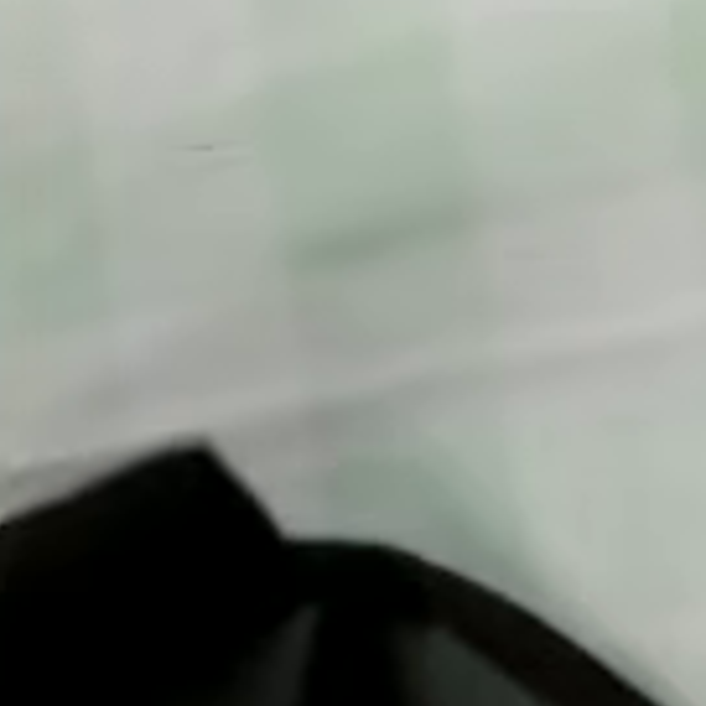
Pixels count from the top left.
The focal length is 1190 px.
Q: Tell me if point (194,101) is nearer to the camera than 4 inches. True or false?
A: False.
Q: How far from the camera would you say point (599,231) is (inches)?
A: Around 8.6 inches.
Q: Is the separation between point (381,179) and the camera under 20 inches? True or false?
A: True.
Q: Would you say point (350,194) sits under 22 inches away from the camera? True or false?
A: True.
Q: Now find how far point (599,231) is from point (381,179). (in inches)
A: Around 1.7 inches.
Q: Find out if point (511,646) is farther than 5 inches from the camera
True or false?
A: True.
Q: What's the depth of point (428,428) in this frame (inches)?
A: Around 8.9 inches.
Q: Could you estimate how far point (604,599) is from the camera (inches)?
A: Around 8.4 inches.
